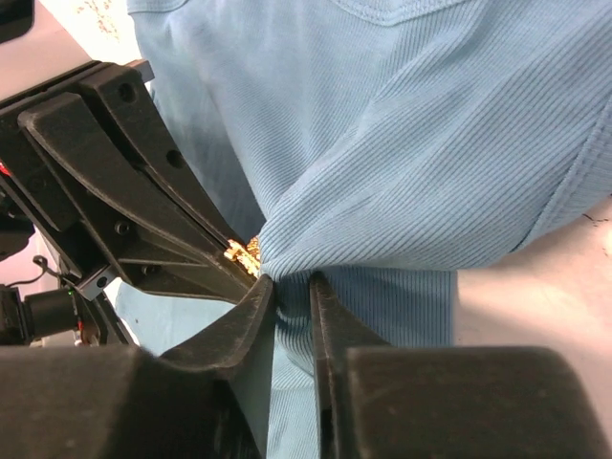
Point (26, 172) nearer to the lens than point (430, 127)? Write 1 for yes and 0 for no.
0
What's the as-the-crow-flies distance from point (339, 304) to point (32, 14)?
17.4 cm
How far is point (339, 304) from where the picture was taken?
10.7 cm
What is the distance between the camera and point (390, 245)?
11.6 cm
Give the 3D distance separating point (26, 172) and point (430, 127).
15.1 cm
